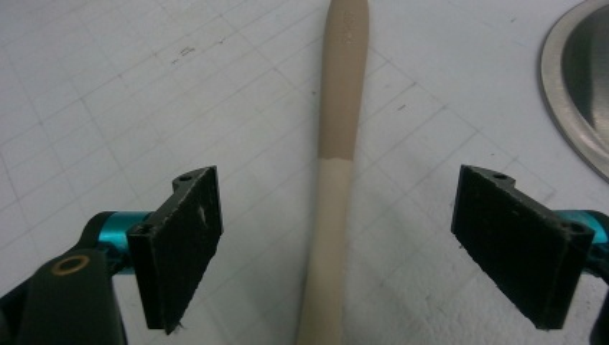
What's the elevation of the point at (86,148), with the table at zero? 0 cm
